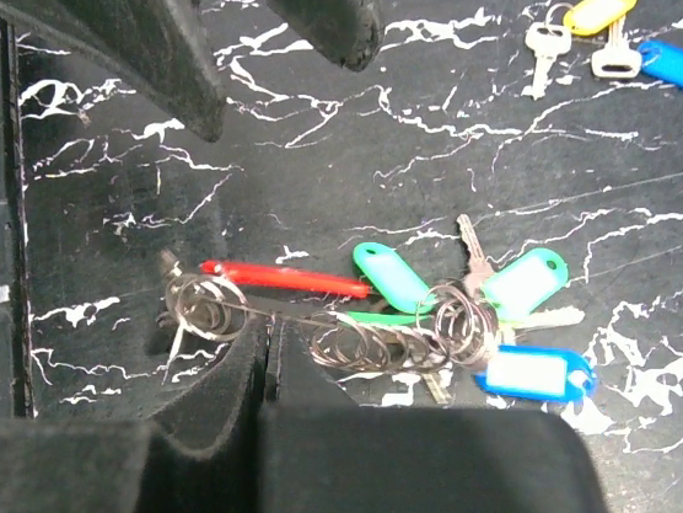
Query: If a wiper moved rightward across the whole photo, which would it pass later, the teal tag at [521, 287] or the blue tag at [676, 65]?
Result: the blue tag
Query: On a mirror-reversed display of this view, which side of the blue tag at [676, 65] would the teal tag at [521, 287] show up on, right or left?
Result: right
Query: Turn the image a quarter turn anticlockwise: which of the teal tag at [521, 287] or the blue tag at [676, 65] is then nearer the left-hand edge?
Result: the blue tag
